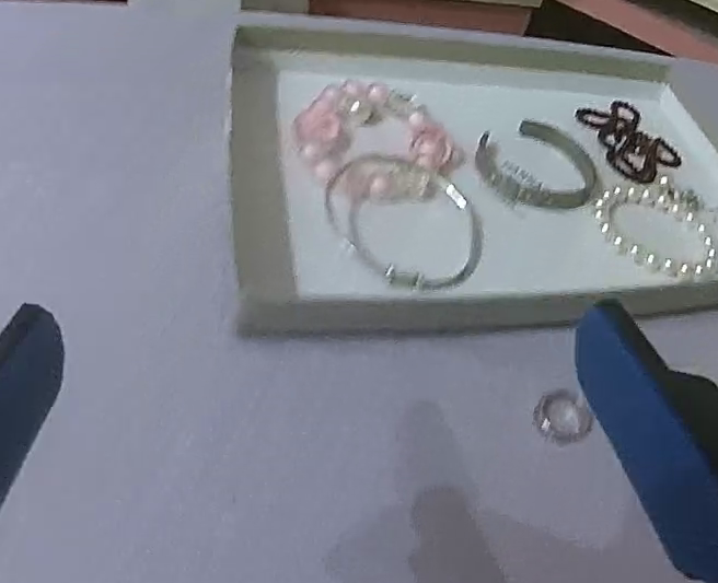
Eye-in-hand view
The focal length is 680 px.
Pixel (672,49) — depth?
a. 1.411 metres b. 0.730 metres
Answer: b
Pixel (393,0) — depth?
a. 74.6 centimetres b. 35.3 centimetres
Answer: a
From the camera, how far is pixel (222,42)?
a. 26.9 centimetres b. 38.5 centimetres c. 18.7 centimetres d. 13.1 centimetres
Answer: b
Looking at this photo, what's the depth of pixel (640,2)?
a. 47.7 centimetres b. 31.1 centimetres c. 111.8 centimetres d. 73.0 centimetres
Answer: d
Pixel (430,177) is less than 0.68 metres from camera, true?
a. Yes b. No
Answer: a
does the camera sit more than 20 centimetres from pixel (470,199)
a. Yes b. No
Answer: a
